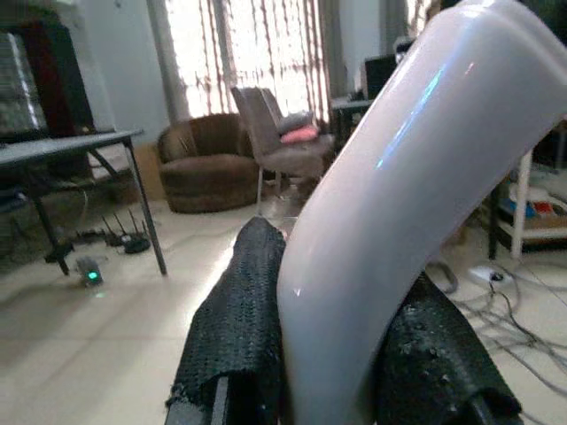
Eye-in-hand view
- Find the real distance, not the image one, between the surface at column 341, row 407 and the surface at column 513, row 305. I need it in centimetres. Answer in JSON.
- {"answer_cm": 122}
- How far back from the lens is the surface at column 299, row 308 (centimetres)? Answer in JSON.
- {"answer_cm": 7}
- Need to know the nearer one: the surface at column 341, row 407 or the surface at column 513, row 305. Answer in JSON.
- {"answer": "surface at column 341, row 407"}
